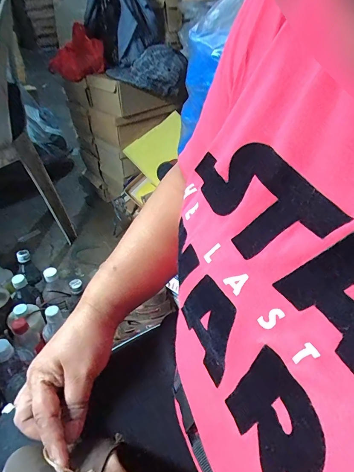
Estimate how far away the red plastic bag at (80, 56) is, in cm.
100.7
